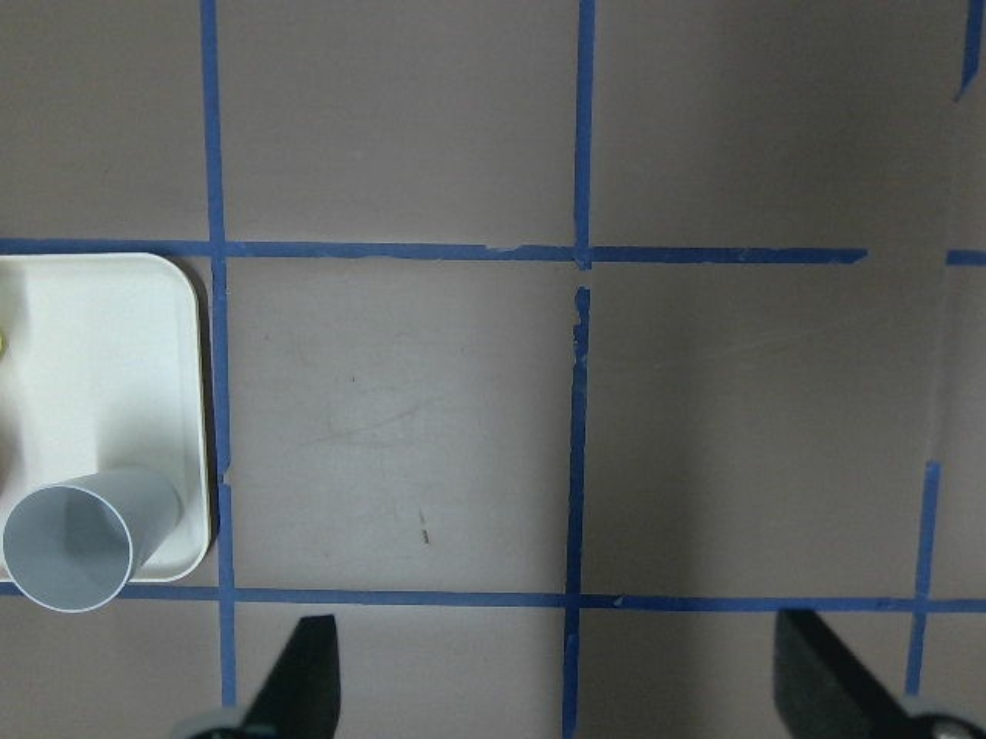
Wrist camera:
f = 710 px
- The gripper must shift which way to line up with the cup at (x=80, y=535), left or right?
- Left.
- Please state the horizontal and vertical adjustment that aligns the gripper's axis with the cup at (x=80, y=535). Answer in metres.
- You'd move 0.285 meters to the left and 0.082 meters down.
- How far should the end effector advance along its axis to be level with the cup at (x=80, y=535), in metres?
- That'd be 0.293 meters.
